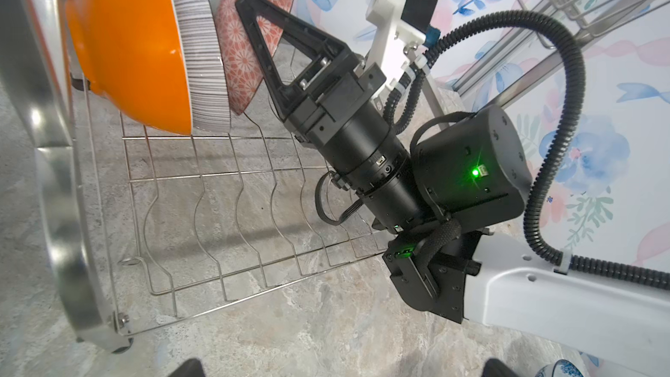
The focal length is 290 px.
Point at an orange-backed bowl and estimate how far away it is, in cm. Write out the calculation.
Position in the image: (120, 15)
Endpoints: (78, 59), (180, 38)
Span in pixels = sqrt((180 - 78)**2 + (59 - 38)**2) = 104 px
Physical span ~ 6.8 cm
Depth = focal length * physical span / span in pixels = 290 * 6.8 / 104 = 19.0 cm
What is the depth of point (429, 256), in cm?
23.2
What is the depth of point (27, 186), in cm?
22.7
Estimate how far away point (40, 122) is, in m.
0.107
